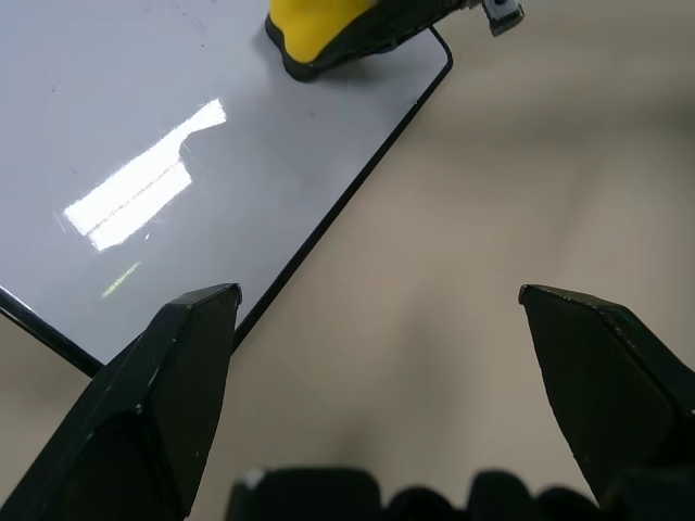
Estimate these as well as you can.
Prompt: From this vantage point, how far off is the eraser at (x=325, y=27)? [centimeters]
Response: 17.0

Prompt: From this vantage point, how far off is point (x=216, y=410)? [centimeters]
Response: 8.6

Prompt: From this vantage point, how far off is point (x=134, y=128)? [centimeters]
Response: 14.6

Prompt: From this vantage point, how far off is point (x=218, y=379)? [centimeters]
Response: 8.8

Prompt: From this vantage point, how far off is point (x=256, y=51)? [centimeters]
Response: 18.3

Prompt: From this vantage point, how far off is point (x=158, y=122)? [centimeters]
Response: 15.2

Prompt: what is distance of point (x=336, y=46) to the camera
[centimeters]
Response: 17.3

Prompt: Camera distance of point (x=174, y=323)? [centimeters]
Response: 7.1

